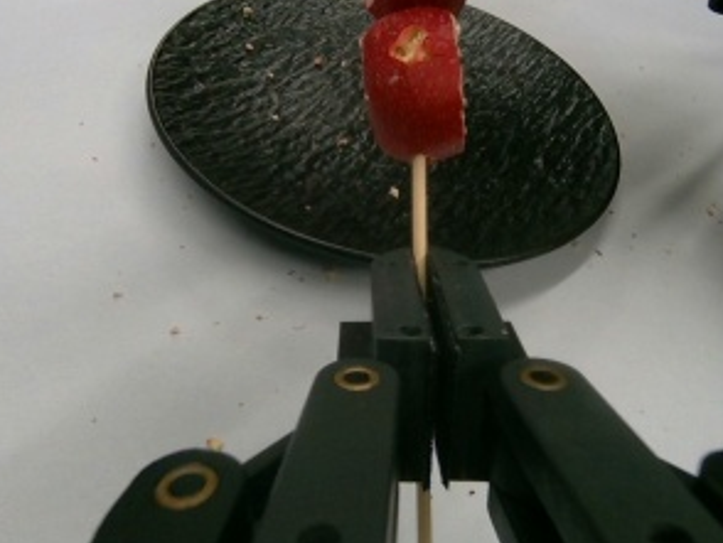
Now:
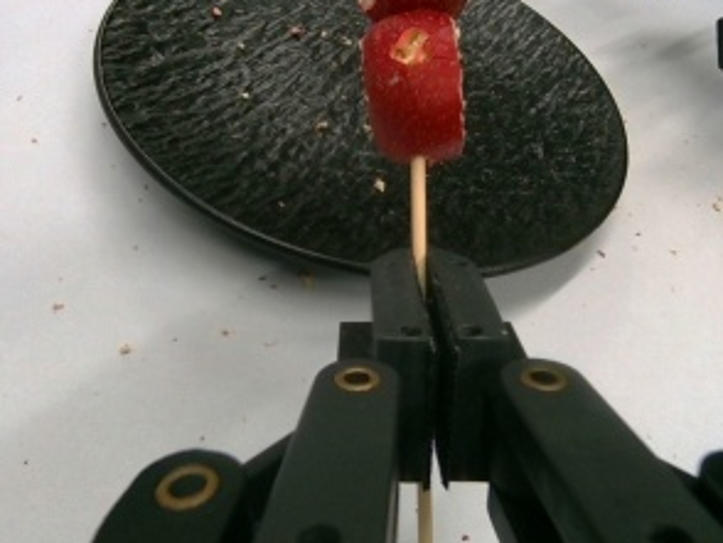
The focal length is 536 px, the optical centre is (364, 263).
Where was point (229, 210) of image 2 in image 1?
[264, 211]
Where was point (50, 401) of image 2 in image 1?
[113, 372]
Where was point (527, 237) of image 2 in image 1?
[526, 234]
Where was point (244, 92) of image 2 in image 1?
[274, 114]
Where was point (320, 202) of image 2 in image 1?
[342, 206]
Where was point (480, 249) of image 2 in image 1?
[484, 244]
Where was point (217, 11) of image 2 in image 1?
[249, 46]
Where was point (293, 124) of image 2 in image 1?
[317, 141]
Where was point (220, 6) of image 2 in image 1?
[251, 41]
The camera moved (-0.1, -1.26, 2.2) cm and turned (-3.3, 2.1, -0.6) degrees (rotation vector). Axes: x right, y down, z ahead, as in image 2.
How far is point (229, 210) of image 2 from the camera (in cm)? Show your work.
Match in image 1: (264, 211)
Lens distortion: small
Corrected for the turn = (264, 211) rotated by (3.3, -2.1, 0.6) degrees = (243, 178)
Disparity in y = 178 - 210 = -32 px
Pixels from centre = 178 - 263 = -85 px
Depth = (focal length * move down - pixels from centre * move ahead) / disparity = (536 * (-1.26) - (-85) * 2.2) / (-32) = (-675.36 - (-187)) / (-32) = -488.36 / (-32) = 15.3 cm
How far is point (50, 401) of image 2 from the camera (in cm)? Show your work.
Match in image 1: (113, 372)
Lens distortion: small
Corrected for the turn = (113, 372) rotated by (3.3, -2.1, 0.6) degrees = (90, 339)
Disparity in y = 339 - 401 = -62 px
Pixels from centre = 339 - 263 = 76 px
Depth = (focal length * move down - pixels from centre * move ahead) / disparity = (536 * (-1.26) - 76 * 2.2) / (-62) = (-675.36 - 167.2) / (-62) = -842.56 / (-62) = 13.6 cm
